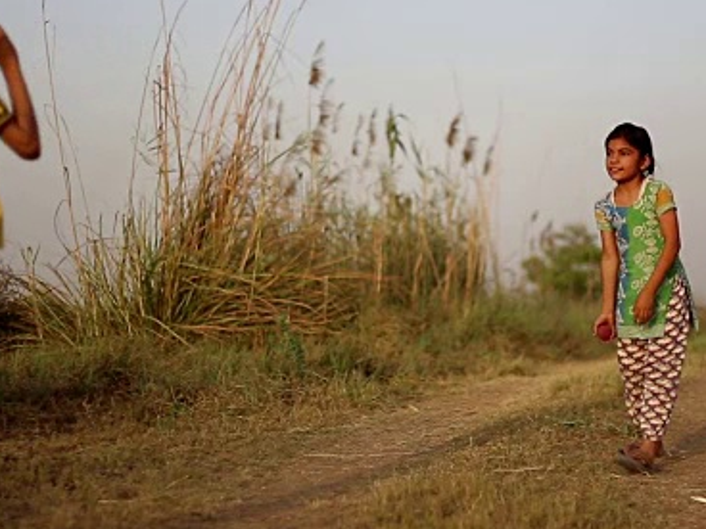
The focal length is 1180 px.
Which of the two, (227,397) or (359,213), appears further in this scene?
(359,213)

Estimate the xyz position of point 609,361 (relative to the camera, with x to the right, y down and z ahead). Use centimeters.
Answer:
(206, 78, 936)

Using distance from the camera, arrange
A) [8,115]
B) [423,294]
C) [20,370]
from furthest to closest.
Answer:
[423,294] → [20,370] → [8,115]

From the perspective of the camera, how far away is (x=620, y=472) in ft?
15.6

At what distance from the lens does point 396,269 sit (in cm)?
952

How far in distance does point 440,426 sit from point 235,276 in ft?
6.54

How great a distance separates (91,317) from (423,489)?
11.5 ft

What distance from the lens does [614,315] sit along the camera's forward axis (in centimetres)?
490

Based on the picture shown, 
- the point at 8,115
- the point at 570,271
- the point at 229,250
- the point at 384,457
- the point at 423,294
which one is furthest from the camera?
the point at 570,271

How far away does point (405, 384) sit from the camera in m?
7.11

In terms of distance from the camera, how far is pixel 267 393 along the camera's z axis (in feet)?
20.5

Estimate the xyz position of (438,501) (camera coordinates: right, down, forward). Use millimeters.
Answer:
(284, 788, 3917)

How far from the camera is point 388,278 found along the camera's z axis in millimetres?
8880

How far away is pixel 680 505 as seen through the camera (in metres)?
4.31

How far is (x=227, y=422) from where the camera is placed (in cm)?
574

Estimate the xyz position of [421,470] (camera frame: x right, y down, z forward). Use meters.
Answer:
(0.27, 0.82, 4.71)

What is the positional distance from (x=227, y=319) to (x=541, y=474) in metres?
3.18

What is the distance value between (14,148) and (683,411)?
451 cm

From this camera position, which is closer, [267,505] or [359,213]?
[267,505]

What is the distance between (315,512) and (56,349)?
3074 millimetres

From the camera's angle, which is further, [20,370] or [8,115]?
[20,370]

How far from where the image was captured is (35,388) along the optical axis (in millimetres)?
5872

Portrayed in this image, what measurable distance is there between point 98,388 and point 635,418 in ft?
8.92
